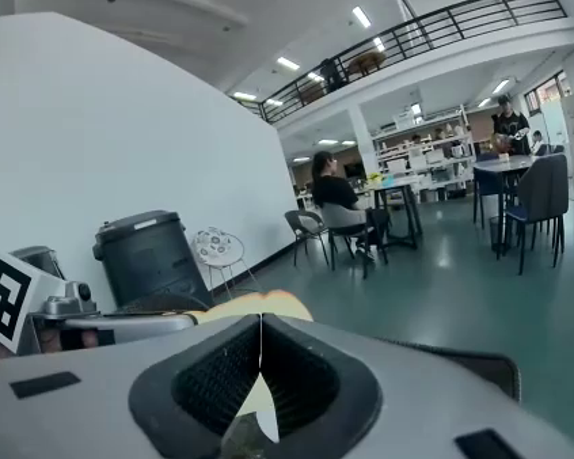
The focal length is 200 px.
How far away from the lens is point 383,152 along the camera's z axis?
406.0 cm

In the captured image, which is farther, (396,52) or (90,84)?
(396,52)

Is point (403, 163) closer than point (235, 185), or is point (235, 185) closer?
point (235, 185)

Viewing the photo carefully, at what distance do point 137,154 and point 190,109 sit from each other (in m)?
0.88

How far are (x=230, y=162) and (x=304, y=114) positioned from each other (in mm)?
2995

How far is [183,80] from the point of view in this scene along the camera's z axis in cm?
190.6

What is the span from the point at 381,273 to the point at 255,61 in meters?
6.36

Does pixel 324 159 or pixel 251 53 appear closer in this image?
pixel 324 159

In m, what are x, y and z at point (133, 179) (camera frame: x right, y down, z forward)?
(-1.356, -0.430, 1.493)

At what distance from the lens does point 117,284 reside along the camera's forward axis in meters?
0.92

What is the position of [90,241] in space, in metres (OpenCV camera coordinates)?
(-1.530, 0.120, 1.192)

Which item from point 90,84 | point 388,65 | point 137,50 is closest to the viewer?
point 90,84

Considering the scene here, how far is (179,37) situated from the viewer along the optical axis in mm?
3668

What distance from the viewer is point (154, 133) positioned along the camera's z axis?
1.64 m

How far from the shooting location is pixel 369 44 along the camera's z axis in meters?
4.04

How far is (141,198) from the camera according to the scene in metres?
1.55

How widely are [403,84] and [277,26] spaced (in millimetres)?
3716

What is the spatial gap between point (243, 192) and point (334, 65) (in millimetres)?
3927

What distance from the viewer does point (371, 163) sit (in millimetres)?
4061

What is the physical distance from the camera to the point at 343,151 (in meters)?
8.47

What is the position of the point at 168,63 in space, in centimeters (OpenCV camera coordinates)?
(-135.7, -197.9, 174.5)

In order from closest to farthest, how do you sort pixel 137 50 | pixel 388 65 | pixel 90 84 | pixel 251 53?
pixel 90 84 → pixel 137 50 → pixel 388 65 → pixel 251 53

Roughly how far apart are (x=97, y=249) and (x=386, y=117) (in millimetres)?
7290
